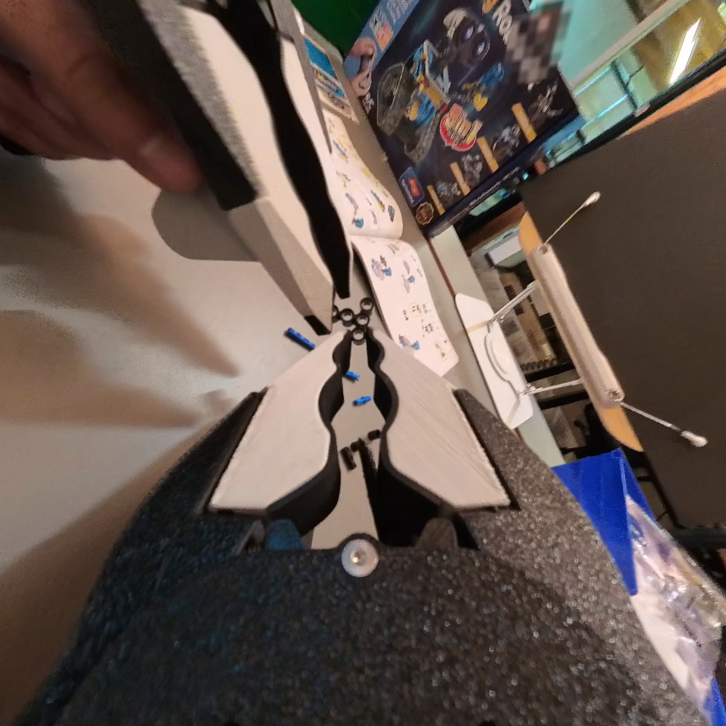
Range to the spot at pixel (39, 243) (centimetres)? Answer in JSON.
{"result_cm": 13.7}
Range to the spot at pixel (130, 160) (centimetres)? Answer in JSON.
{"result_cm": 9.3}
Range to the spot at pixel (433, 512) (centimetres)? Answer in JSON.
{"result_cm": 6.5}
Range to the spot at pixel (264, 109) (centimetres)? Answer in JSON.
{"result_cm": 9.5}
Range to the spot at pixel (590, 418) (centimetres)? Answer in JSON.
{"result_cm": 204.9}
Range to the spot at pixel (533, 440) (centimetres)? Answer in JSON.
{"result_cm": 50.9}
